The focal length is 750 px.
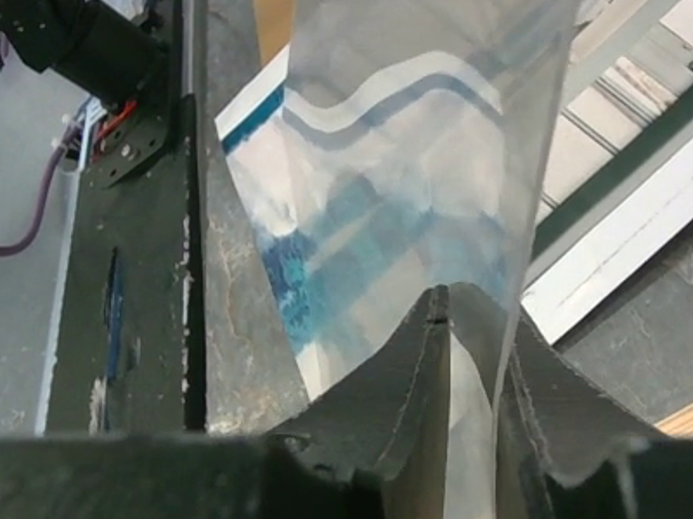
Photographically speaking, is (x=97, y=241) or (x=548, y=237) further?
(x=97, y=241)

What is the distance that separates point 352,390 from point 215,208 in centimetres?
38.7

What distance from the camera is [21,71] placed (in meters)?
0.823

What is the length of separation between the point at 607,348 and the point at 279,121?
265mm

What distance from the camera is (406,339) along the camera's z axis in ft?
0.369

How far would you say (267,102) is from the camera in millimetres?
477

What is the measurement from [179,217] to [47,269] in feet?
0.452

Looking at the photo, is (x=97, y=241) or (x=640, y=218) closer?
(x=640, y=218)

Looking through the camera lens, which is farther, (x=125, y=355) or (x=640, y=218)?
(x=125, y=355)

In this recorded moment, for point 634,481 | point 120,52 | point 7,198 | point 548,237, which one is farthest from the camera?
point 7,198

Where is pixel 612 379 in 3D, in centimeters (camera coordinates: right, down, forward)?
(9.3, 4.3, 25.4)

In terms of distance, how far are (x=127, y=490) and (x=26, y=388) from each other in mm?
520

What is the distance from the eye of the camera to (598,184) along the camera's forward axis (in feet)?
0.921

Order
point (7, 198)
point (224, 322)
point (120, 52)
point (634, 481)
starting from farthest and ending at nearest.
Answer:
point (7, 198) > point (120, 52) > point (224, 322) > point (634, 481)

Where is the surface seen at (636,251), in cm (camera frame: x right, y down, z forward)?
(10.5, -0.3, 25.9)

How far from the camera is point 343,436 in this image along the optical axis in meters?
0.078

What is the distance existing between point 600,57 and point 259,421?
0.745 ft

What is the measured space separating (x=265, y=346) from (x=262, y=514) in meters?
0.355

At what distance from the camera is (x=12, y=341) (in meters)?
0.558

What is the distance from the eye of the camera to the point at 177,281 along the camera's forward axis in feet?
1.516

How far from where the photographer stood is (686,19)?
0.910 ft

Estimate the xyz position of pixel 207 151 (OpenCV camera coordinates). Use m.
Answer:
(-0.089, -0.072, 0.511)

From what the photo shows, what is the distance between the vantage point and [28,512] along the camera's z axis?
0.036 m
